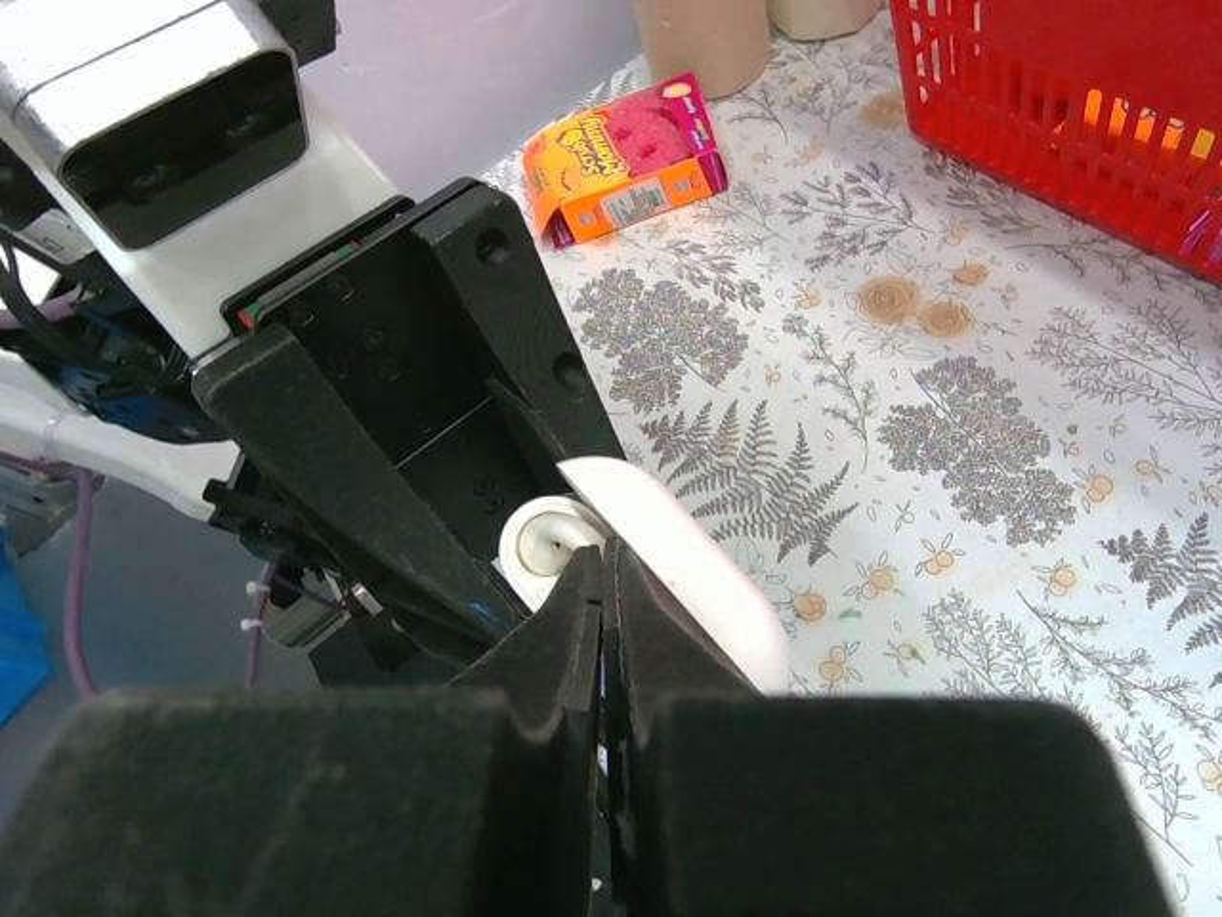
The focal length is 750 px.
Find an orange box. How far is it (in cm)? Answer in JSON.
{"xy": [583, 191], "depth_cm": 59.0}
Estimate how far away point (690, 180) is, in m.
0.59
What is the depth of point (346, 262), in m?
0.15
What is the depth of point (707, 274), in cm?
57.1
